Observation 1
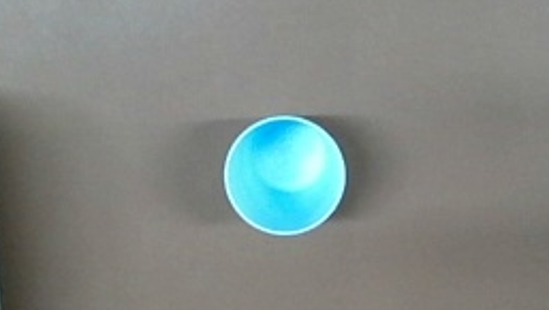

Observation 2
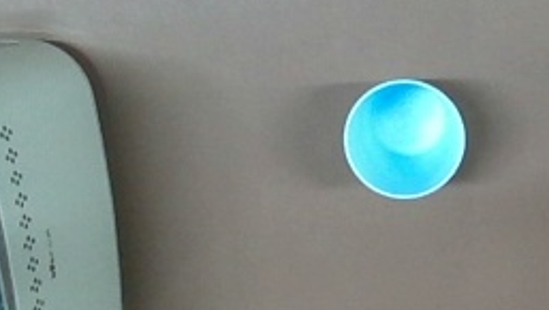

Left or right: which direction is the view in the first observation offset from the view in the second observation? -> right
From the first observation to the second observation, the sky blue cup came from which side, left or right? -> left
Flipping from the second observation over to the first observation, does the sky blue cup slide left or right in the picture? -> left
